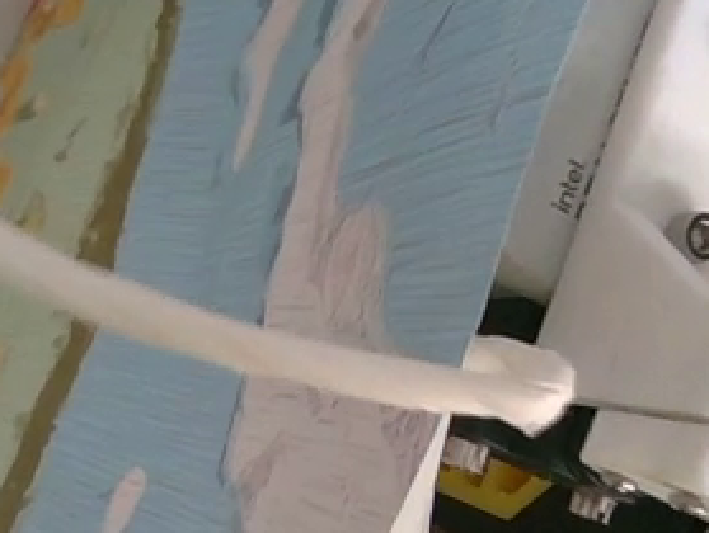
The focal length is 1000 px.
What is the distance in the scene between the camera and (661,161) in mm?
99

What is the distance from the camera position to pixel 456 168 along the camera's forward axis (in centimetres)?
10.7

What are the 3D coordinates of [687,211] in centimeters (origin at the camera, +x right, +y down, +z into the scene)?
(3.3, -0.5, 10.0)

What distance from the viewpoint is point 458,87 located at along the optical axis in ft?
0.371

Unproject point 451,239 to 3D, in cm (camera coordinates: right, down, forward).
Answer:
(1.0, -0.2, 10.2)

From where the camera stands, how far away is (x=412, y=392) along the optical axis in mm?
96

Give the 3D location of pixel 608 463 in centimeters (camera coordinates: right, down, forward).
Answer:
(2.6, 2.1, 10.3)

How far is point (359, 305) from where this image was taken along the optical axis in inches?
4.40

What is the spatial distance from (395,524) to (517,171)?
0.125ft

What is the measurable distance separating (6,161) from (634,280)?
0.217 m

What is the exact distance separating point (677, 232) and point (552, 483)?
0.246ft

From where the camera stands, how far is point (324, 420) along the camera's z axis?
0.118m

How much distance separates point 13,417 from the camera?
0.637 feet

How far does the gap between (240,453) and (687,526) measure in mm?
66

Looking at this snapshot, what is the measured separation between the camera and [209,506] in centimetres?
13.2

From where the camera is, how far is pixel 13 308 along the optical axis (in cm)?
21.8
